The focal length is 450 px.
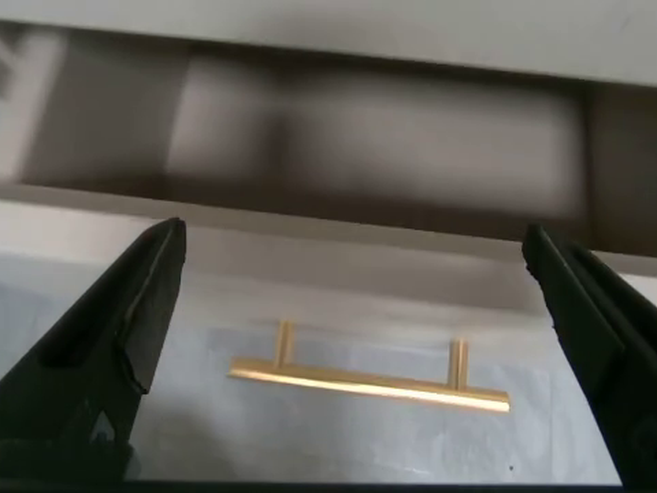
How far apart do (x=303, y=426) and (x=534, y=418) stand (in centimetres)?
33.2

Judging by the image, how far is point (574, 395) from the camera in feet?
2.14

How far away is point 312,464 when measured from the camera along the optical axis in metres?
0.63

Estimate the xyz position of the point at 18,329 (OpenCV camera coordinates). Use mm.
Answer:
(-463, 124, 666)

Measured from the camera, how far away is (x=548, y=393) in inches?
25.68

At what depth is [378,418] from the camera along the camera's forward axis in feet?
2.12

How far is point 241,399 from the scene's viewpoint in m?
0.64

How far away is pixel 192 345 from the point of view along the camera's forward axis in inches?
25.59

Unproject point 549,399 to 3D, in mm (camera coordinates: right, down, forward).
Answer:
(319, 220, 651)

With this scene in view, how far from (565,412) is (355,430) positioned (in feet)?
1.00

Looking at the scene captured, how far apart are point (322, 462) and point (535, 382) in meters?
0.33

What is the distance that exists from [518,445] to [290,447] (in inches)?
12.80

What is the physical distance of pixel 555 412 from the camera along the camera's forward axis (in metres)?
0.65

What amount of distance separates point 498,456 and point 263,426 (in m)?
0.34

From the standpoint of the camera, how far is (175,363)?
2.101 ft

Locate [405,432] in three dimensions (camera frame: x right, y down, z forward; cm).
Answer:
(11.0, 26.5, 64.4)

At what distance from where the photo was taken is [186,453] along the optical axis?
620 mm
